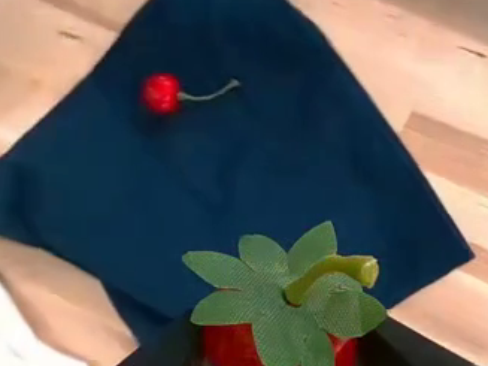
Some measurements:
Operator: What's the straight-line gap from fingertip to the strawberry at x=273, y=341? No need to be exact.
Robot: 2 cm
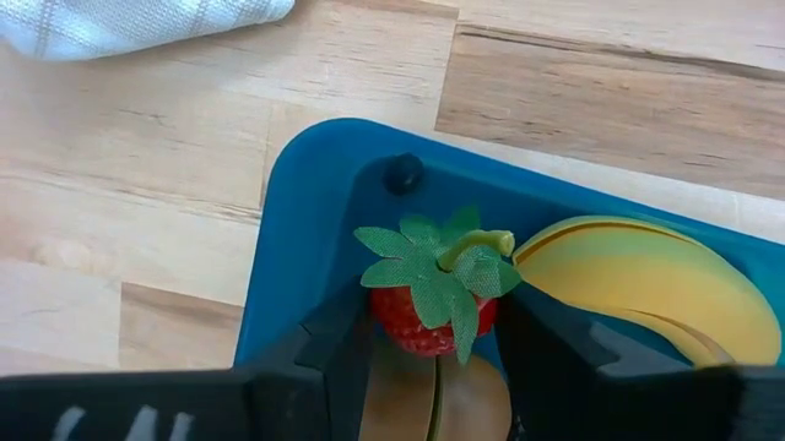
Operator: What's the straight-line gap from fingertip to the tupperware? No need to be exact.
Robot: 4 cm
